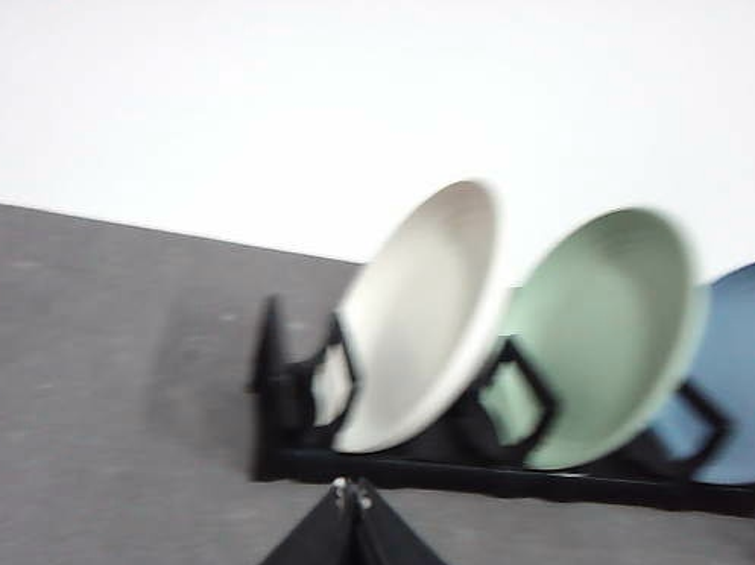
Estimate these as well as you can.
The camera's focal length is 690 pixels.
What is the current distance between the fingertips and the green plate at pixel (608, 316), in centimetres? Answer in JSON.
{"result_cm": 43.5}
